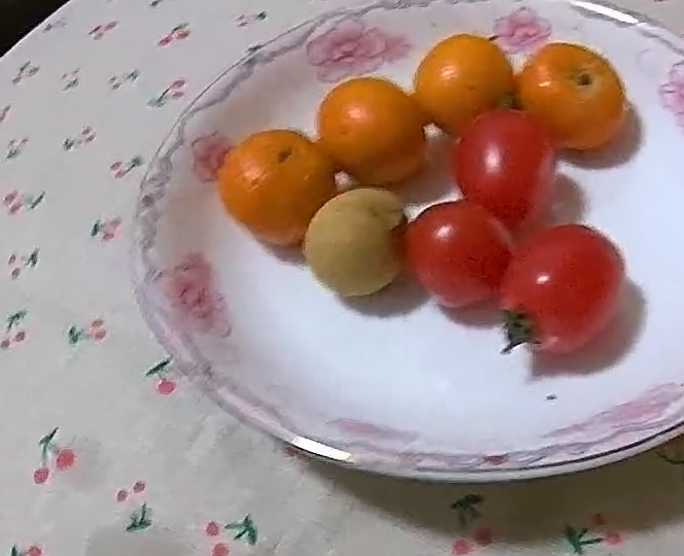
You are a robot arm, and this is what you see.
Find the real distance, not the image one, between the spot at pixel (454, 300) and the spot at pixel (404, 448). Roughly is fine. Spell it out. five centimetres
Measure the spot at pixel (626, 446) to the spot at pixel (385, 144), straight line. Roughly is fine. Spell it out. twelve centimetres
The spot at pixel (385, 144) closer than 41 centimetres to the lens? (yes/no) yes
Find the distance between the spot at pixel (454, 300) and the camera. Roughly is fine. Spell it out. twenty centimetres
